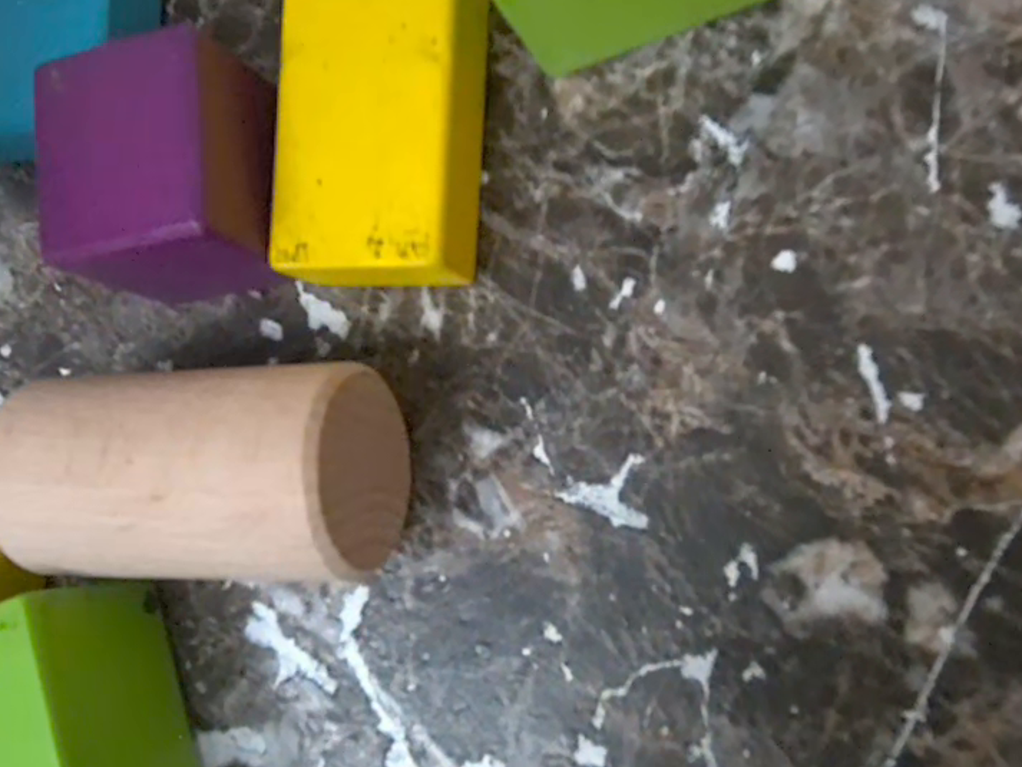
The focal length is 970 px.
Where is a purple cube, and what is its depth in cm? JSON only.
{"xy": [155, 119], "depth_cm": 13.9}
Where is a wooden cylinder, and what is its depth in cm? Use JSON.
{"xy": [241, 472], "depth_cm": 13.3}
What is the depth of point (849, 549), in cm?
13.7
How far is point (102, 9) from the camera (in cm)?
16.2
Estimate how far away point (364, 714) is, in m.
0.160
